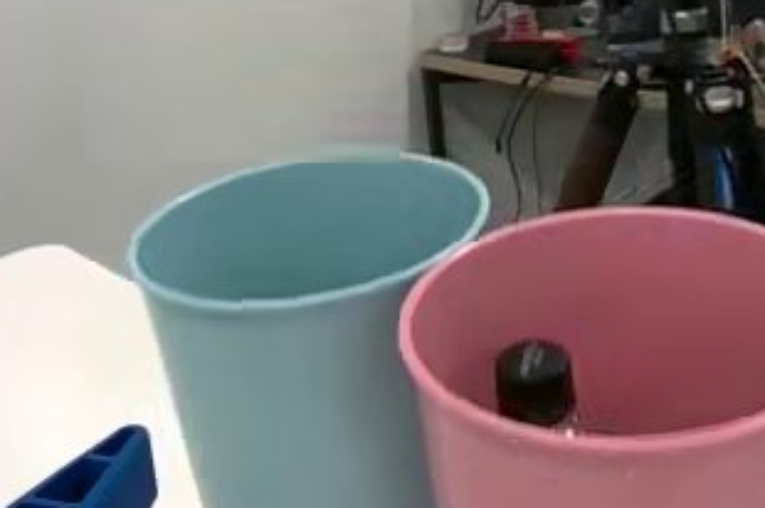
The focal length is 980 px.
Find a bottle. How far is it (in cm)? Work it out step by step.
Pixel: (531, 378)
Opposite edges: (497, 393), (572, 384)
Size in the image = √((572 - 497)² + (393 - 384)²) = 76 px
Real size ≈ 2.9 cm
Depth = focal length · real size / size in the image = 980 · 2.9 / 76 = 37.4 cm
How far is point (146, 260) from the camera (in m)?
0.44
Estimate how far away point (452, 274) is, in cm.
39.8
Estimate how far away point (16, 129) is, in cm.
144.4
